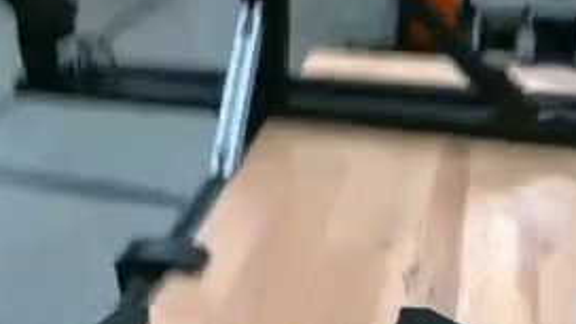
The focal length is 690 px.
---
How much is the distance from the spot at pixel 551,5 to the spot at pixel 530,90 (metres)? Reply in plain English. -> Approximately 1.61m.
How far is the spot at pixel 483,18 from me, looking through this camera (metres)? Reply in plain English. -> Around 2.25m.
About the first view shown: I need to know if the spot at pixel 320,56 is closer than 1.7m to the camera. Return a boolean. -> True
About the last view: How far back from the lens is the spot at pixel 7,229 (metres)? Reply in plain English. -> Roughly 2.14m.
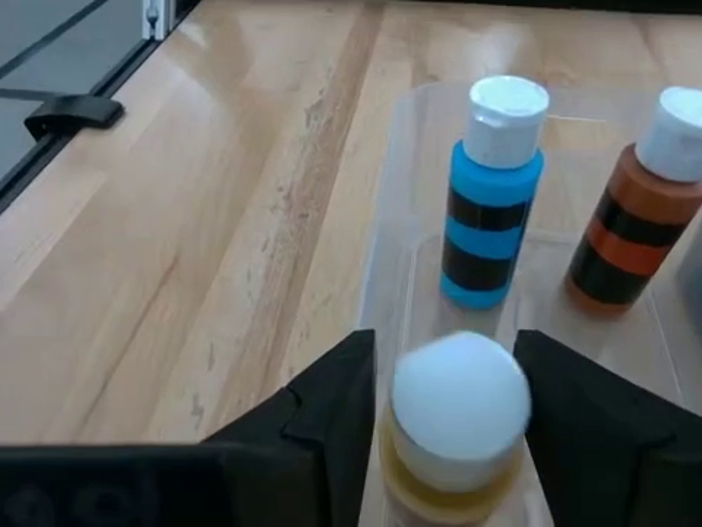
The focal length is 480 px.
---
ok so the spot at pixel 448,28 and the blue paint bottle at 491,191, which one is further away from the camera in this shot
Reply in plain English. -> The spot at pixel 448,28, I'd say.
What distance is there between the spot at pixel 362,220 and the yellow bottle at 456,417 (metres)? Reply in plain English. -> I get 0.20m.
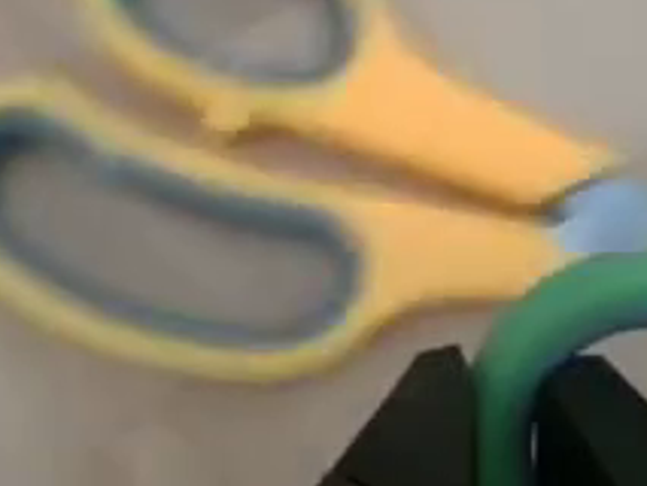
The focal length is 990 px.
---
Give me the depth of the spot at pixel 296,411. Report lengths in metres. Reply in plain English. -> Its depth is about 0.17m.
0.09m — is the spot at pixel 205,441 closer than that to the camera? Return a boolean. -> False
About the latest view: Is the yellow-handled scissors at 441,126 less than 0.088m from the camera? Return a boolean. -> False
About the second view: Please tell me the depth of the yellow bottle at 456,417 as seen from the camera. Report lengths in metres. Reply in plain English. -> Around 0.09m.
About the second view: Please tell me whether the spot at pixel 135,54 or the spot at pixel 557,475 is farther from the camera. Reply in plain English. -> The spot at pixel 135,54 is deeper.
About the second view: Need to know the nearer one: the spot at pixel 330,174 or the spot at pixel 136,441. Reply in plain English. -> The nearer one is the spot at pixel 136,441.
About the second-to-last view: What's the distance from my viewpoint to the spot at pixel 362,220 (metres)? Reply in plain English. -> Its depth is about 0.28m.
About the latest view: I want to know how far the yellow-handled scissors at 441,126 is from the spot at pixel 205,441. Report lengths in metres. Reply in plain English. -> About 0.07m apart.
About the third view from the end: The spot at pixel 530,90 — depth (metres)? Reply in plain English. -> Approximately 0.67m.
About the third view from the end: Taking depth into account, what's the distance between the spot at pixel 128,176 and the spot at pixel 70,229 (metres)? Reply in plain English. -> They're about 0.36m apart.
